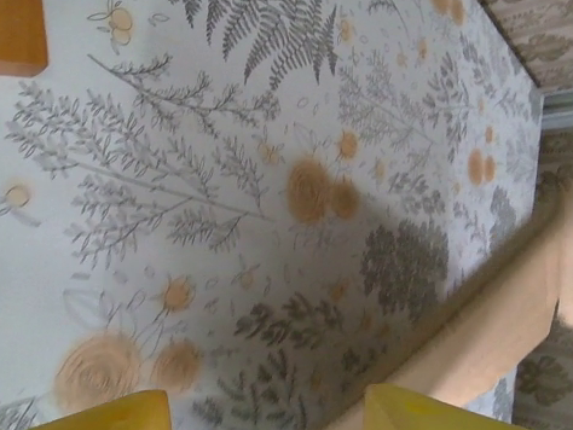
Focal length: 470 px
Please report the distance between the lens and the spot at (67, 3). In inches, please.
Close to 7.8 in.

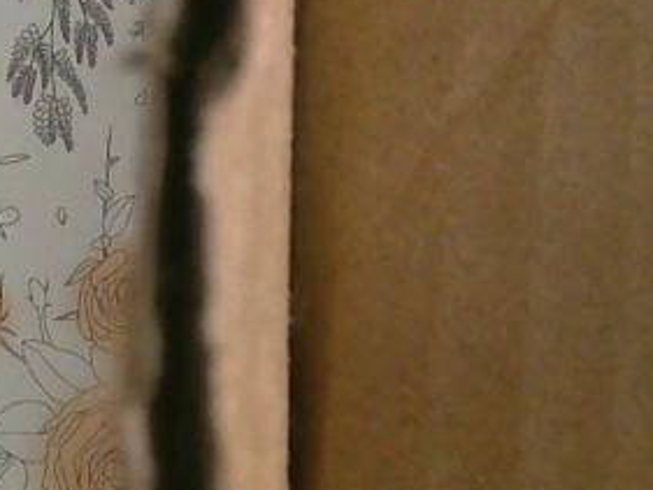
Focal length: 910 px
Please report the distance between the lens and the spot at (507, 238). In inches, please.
Close to 2.3 in.

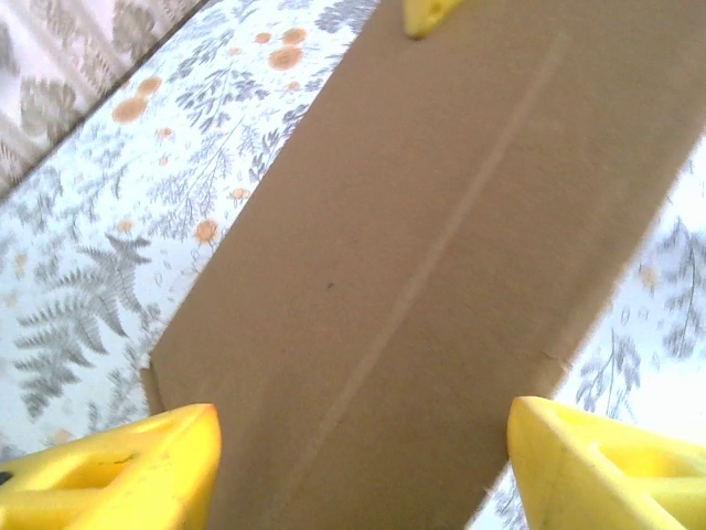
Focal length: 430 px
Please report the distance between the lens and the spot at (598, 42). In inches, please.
Close to 4.8 in.

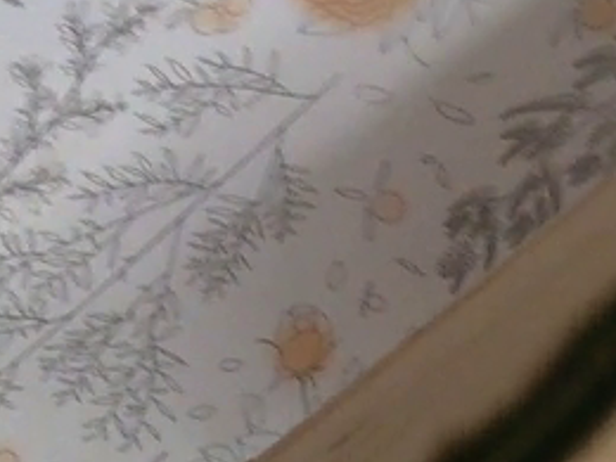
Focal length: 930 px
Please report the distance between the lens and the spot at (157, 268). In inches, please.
Close to 10.5 in.

